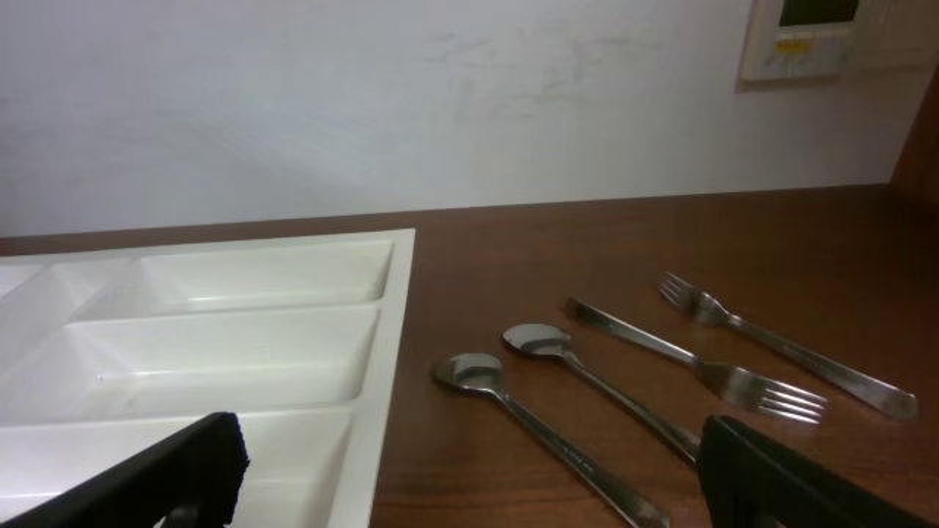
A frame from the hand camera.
**Question:** What's the lateral misalignment of the thin metal utensil at 760,395 relative to the jaws?
A) 20 centimeters to the left
B) 20 centimeters to the right
**Answer:** B)

**Question:** How far does the arm still need to advance before the fingertips are even with the thin metal utensil at 760,395?
A) 18 centimeters
B) 37 centimeters
**Answer:** A)

